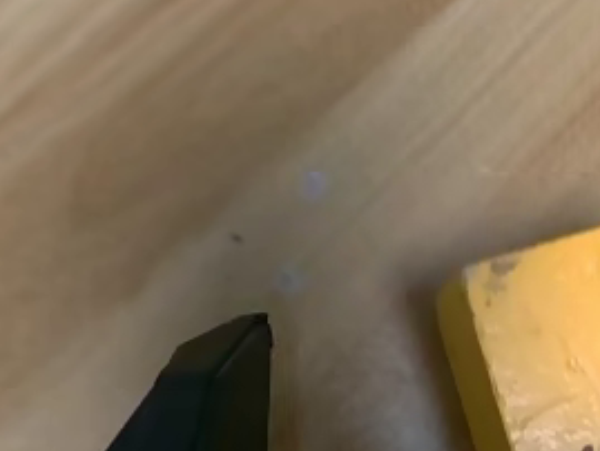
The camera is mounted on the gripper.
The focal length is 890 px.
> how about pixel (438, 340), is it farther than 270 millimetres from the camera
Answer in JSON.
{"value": false}
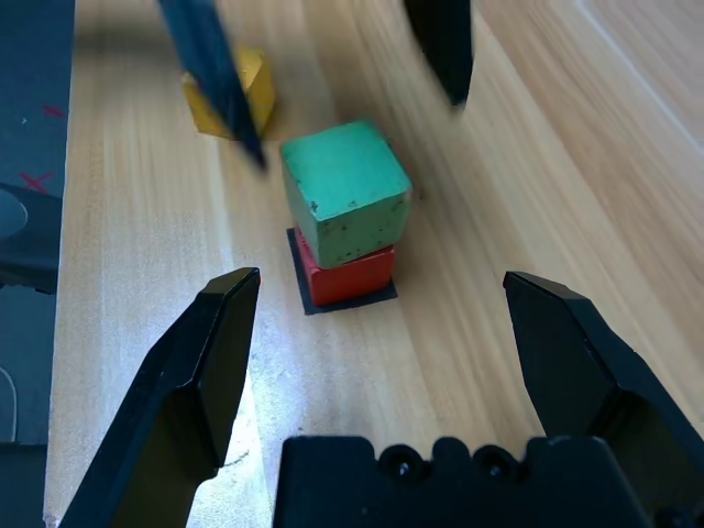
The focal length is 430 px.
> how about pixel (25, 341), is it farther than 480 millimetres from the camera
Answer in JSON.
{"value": true}
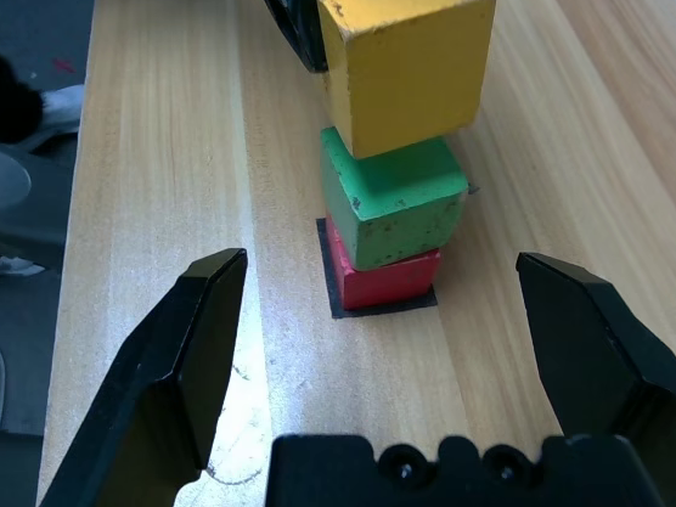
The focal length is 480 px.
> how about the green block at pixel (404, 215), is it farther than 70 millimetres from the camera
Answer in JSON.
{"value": true}
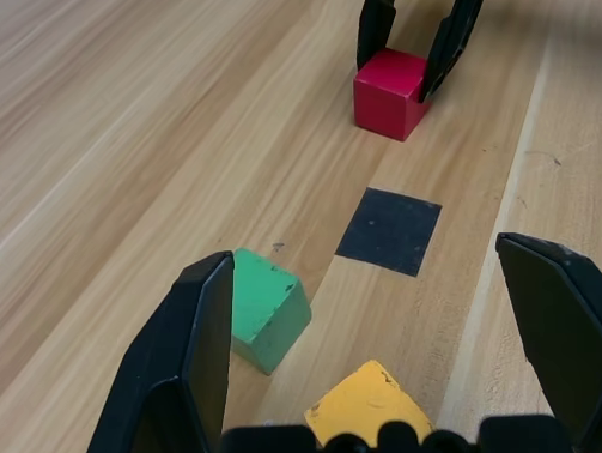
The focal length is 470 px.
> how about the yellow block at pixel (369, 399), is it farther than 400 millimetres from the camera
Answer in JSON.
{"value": false}
